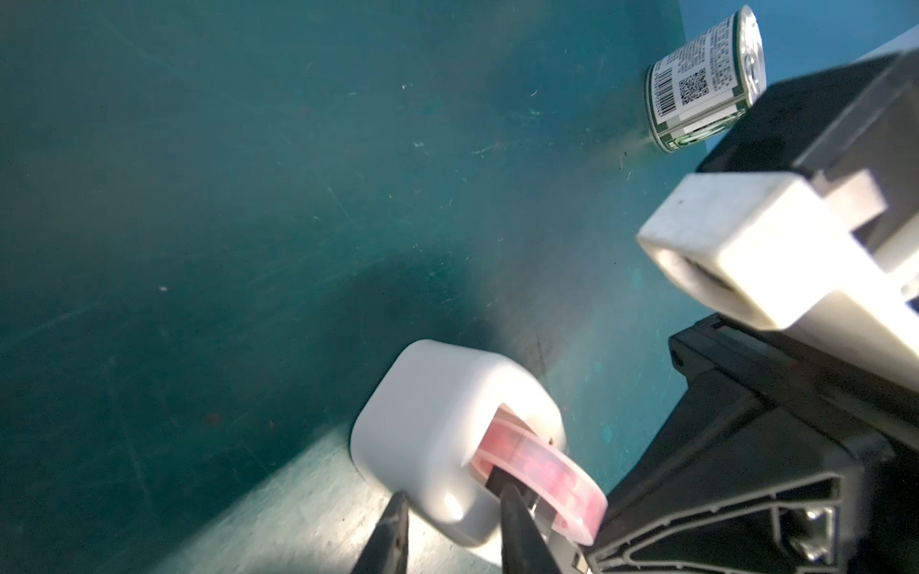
Question: What planar move lines the claw up with the can, no forward motion? Round it.
Answer: The move is 18 centimetres right and 12 centimetres up.

